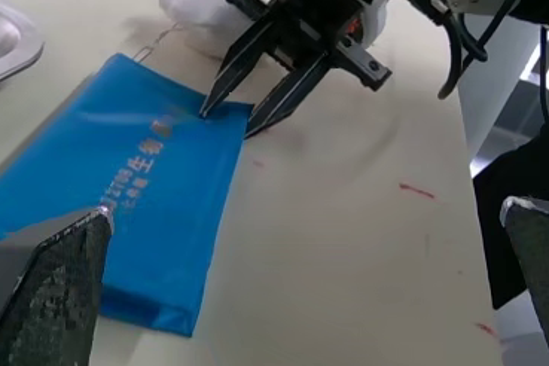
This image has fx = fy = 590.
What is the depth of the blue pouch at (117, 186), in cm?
24.1
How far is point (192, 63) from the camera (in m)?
0.383
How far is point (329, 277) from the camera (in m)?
0.251
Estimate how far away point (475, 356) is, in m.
0.235
